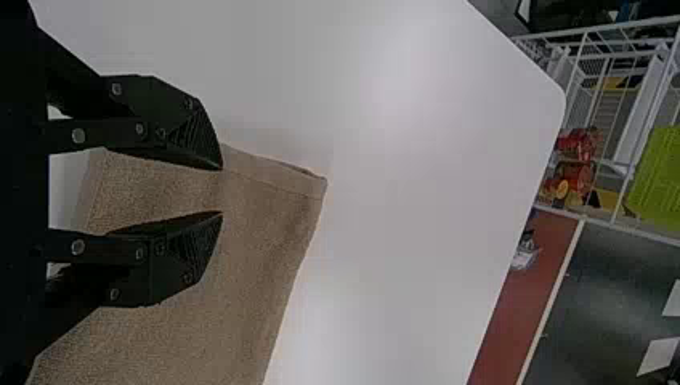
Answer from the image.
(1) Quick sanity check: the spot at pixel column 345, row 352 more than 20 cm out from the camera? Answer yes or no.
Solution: yes
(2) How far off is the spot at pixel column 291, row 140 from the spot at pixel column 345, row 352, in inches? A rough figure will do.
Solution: 10 in
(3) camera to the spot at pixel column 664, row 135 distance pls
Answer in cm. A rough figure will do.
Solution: 112 cm
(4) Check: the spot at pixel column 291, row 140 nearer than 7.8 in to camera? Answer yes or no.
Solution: no
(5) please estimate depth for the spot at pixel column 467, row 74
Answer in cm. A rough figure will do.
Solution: 38 cm
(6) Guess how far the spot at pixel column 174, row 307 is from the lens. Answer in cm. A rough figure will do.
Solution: 25 cm
